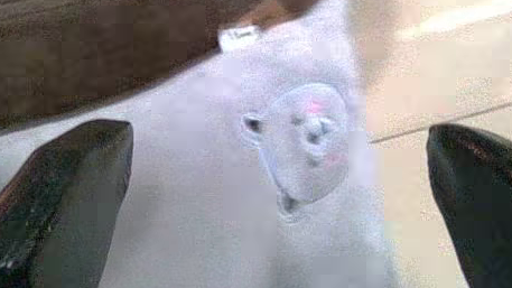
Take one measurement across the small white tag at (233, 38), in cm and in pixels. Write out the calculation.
Real span: about 2.7 cm
Opposite edges: (218, 41), (259, 35)
Span in the image = sqrt((259 - 218)^2 + (41 - 35)^2) = 41 px
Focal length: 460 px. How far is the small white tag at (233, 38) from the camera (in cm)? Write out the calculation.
Depth = focal length * real span / span in the image = 460 * 2.7 / 41 = 30.3 cm
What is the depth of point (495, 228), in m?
0.078
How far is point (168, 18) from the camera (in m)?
0.282
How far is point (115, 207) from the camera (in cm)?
9.7
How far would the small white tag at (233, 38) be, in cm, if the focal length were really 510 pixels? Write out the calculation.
Depth = focal length * real span / span in the image = 510 * 2.7 / 41 = 33.6 cm
